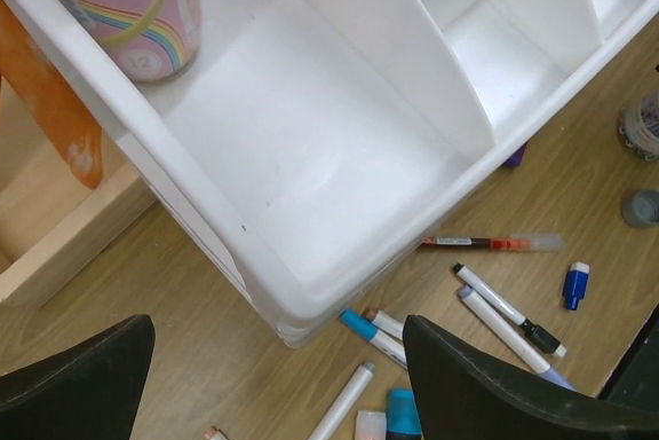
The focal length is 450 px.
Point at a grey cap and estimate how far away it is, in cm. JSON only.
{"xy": [640, 209], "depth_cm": 38.5}
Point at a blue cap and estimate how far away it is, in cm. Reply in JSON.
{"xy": [403, 418], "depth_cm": 34.6}
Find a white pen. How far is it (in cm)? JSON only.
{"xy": [363, 377], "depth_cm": 35.5}
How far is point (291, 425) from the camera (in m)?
0.36
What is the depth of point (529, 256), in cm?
38.8
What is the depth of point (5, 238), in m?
0.37
